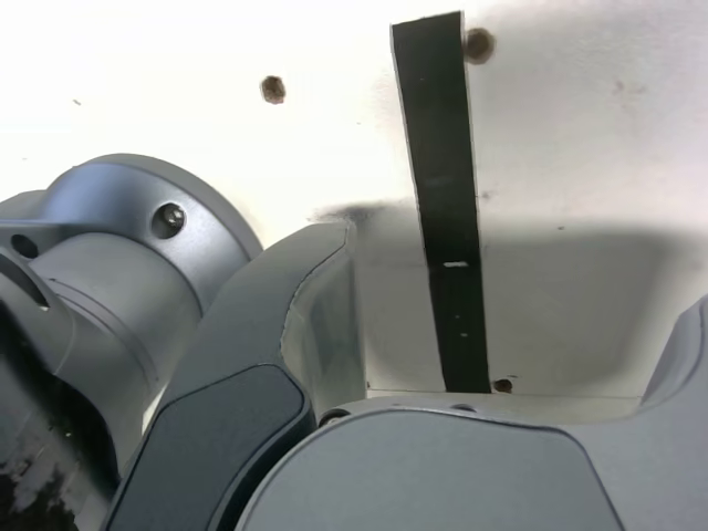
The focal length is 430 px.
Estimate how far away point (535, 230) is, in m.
0.146
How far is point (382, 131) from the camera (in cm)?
13.9
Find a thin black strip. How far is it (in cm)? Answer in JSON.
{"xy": [428, 43], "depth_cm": 12.3}
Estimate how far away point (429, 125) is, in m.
0.135
